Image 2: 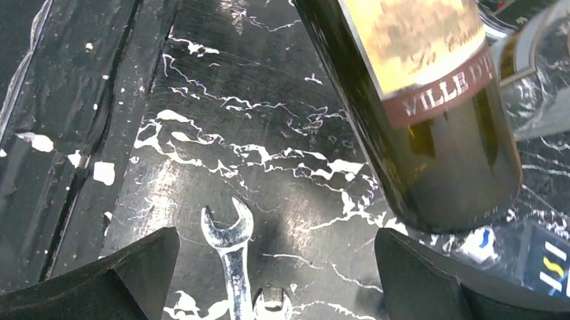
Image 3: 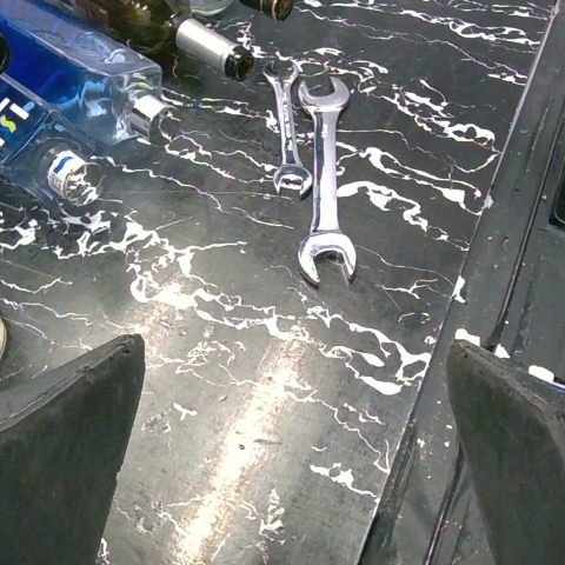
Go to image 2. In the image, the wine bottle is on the right.
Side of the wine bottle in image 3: left.
